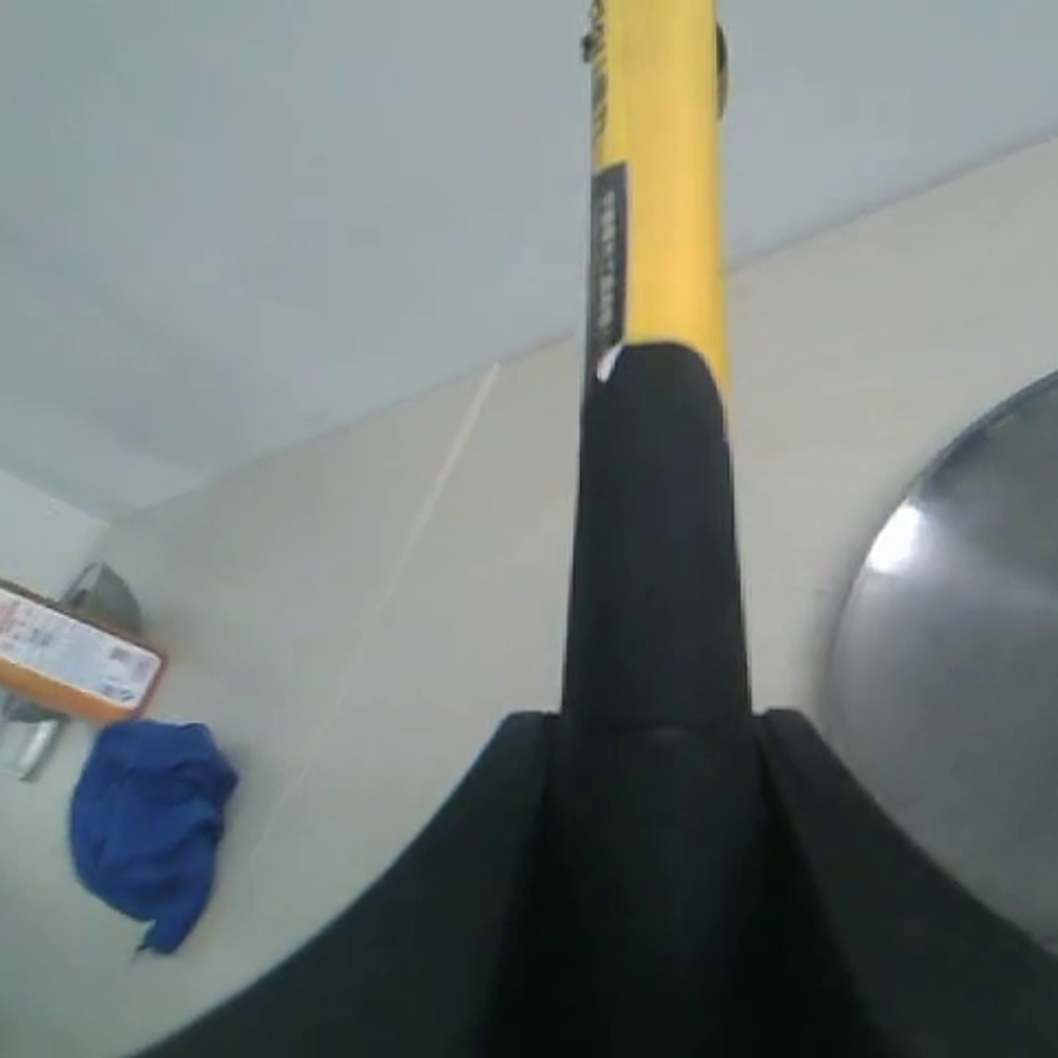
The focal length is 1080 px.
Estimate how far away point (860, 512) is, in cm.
46.6
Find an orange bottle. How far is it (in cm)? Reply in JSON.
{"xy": [7, 638], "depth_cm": 108.5}
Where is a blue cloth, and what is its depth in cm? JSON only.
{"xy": [153, 792], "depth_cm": 80.2}
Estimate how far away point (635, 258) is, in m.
0.113
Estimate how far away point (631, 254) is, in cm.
11.3
